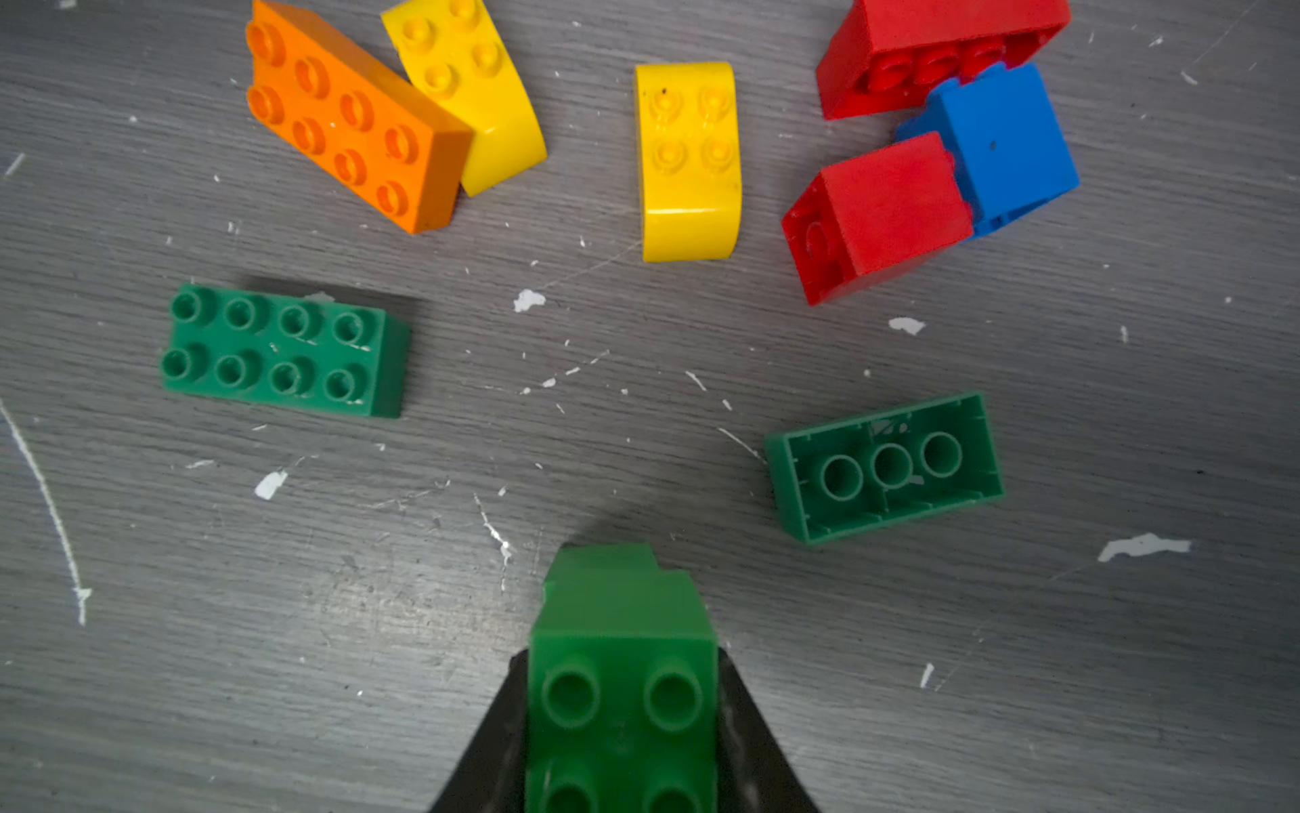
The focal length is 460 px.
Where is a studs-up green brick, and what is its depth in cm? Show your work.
Location: (284, 352)
Opposite edges: (278, 405), (292, 297)
Size in pixels = √((292 - 278)² + (405 - 297)²) = 109 px
Real size ≈ 3.1 cm
Depth = focal length · real size / size in pixels = 460 · 3.1 / 109 = 13.1 cm
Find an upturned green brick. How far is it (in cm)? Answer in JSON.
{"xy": [887, 467], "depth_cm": 14.2}
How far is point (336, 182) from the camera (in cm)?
16.0
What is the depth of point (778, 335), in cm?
16.1
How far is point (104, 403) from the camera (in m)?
0.155
